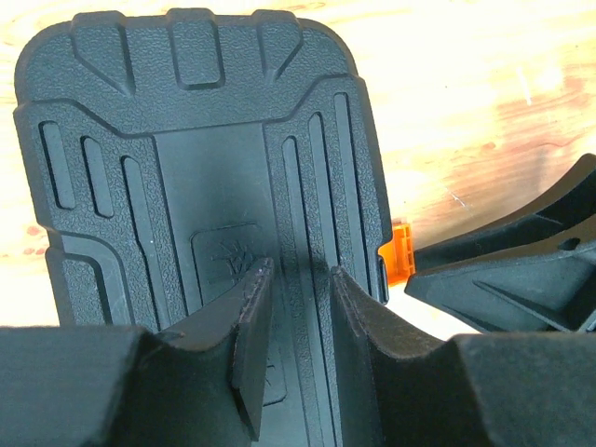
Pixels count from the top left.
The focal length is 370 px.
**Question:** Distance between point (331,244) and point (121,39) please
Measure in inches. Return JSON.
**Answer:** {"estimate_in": 4.3}

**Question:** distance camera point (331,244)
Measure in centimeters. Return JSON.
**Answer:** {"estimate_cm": 15.2}

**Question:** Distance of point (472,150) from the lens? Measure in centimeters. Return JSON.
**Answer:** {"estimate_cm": 23.9}

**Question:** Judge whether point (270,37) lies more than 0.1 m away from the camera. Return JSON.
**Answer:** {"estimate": true}

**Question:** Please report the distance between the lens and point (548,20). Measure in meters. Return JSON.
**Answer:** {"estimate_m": 0.243}

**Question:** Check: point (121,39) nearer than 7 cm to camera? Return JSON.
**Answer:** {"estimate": false}

